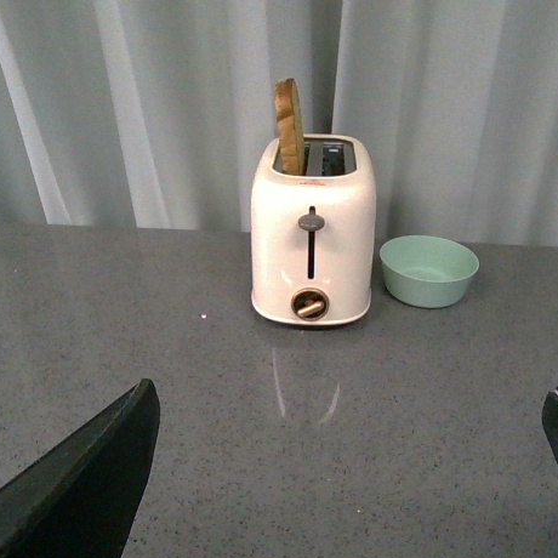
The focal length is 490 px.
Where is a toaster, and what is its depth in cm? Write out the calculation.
Location: (313, 217)
Edges: (251, 230), (374, 230)
Span in the image = 374 - 251 = 123 px
True span ~ 12.3 cm
Distance from the camera = focal length * true span / span in the image = 490 * 12.3 / 123 = 49.0 cm
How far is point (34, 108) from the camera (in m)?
0.666
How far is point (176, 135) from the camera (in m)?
0.693
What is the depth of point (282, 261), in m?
0.486
